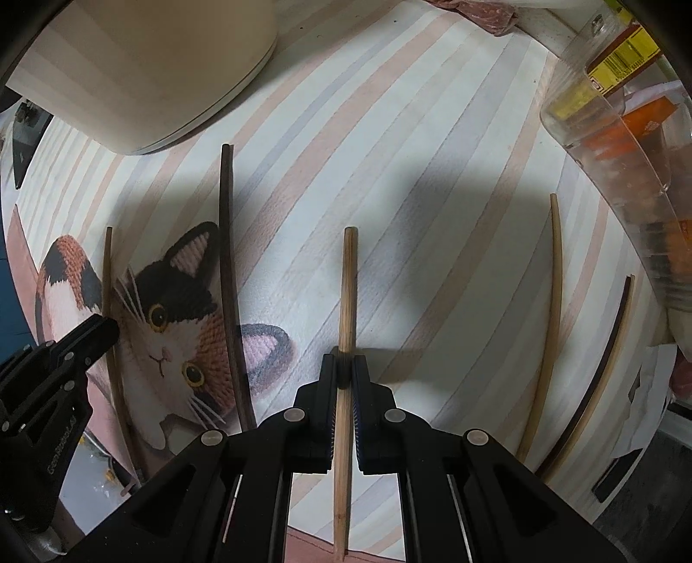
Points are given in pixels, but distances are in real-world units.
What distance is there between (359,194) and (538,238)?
0.104 metres

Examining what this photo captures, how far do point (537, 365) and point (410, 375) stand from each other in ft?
0.268

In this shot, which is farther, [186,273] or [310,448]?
[186,273]

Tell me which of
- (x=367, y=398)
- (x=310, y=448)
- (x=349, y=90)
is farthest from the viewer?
(x=349, y=90)

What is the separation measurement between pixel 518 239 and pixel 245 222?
144mm

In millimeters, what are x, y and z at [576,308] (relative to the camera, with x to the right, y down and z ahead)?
(147, 9, 124)

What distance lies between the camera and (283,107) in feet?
0.390

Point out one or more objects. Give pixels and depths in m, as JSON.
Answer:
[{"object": "striped cat-print tablecloth", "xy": [411, 152], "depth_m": 0.120}]

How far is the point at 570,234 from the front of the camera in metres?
0.122

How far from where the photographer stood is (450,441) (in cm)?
6.5

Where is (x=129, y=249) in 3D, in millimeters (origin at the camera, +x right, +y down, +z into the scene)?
(-133, -27, 123)

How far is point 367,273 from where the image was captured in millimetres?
123

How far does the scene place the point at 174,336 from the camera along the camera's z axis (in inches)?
4.88

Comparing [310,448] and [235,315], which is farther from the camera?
[235,315]

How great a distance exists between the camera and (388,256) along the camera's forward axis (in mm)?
123

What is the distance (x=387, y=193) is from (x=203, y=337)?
11.8 centimetres

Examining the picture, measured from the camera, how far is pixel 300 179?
0.121 m

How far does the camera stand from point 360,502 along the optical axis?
127 mm
